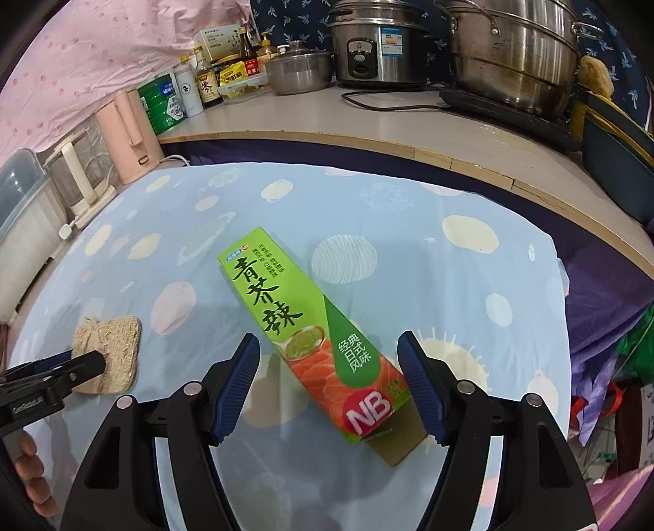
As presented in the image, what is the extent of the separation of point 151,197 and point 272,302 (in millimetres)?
326

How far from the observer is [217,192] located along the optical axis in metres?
0.275

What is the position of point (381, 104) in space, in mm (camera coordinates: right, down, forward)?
(93, -302, 370)

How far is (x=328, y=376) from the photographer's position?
11.1 cm

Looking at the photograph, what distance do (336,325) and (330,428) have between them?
56 millimetres

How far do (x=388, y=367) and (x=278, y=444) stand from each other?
0.073 m

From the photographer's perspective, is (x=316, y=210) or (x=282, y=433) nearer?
(x=282, y=433)

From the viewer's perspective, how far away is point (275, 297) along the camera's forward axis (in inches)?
5.51

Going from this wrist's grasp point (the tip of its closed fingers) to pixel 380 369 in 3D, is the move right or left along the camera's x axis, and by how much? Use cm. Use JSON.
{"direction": "right", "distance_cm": 2.3}

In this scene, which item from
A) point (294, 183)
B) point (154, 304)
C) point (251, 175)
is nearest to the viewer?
point (154, 304)

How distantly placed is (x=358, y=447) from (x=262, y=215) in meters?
0.202

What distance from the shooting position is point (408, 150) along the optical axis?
25.1 centimetres

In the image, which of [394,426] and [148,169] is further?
[148,169]

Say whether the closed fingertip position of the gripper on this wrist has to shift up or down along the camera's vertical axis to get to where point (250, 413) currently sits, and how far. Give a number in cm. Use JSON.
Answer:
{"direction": "down", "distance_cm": 4.2}

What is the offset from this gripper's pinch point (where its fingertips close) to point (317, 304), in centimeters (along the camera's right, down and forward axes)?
(-0.7, -2.1, 0.5)

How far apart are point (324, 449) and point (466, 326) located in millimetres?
111

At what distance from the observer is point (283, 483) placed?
3.83 inches

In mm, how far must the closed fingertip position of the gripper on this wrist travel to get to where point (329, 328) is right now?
11

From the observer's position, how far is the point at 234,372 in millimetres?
86

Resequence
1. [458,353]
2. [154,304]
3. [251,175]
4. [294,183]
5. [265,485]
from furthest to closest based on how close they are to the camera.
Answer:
1. [251,175]
2. [294,183]
3. [154,304]
4. [458,353]
5. [265,485]

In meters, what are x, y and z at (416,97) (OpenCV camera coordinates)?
(0.186, -0.377, 0.418)

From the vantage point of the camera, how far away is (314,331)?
0.410 ft

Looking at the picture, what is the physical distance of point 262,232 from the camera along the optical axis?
173 mm

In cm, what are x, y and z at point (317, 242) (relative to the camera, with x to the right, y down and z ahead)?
(-0.9, -2.6, 19.7)

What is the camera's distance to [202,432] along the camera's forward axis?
58mm

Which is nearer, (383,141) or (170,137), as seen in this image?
(383,141)

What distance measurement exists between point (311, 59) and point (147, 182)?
0.479 meters
